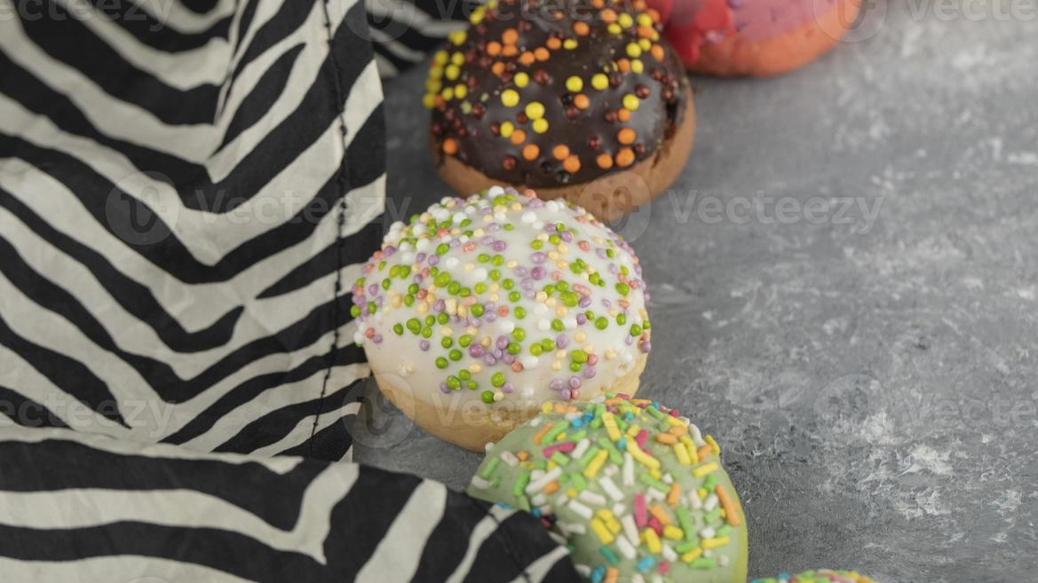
range to the white glazed doughnut with sprinkles at [501, 312]:
44.3 cm
excess range of point [1034, 44] relative to point [529, 256]:
9.4 cm
sensor-to-point [943, 516] distance:
44.8 cm
point [207, 321] z-depth:
49.7 cm
point-to-point distance the white glazed doughnut with sprinkles at [501, 312]–point [943, 516]:
10.8 cm
point [529, 256] distance from point [207, 321]:
9.2 cm
